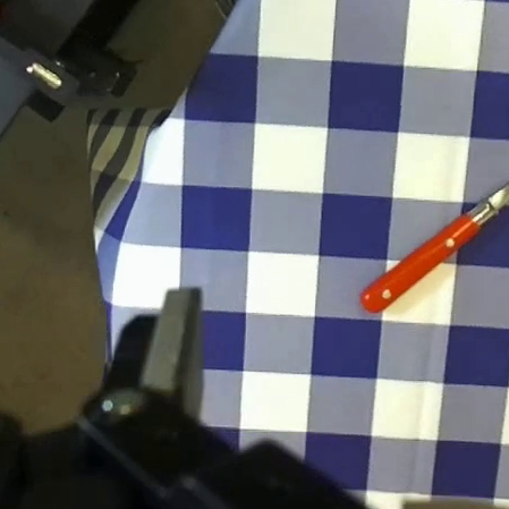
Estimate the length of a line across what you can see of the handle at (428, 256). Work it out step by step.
True size ≈ 8.9 cm
Opposite edges: (364, 307), (475, 220)
Size in the image = √((475 − 364)² + (307 − 220)²) = 141 px
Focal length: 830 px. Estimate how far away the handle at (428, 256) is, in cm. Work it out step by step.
Depth = focal length × true size / size in the image = 830 × 8.9 / 141 = 52.4 cm
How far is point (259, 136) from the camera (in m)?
0.516
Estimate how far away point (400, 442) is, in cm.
56.3
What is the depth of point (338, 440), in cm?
56.3
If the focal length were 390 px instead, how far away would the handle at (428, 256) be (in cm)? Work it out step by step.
Depth = focal length × true size / size in the image = 390 × 8.9 / 141 = 24.6 cm
